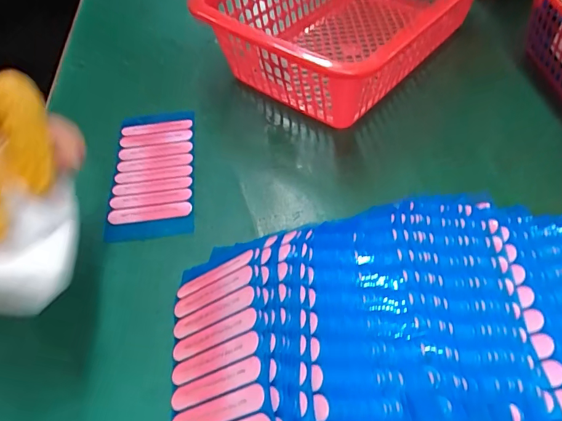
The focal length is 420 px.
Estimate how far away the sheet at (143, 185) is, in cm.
28.4
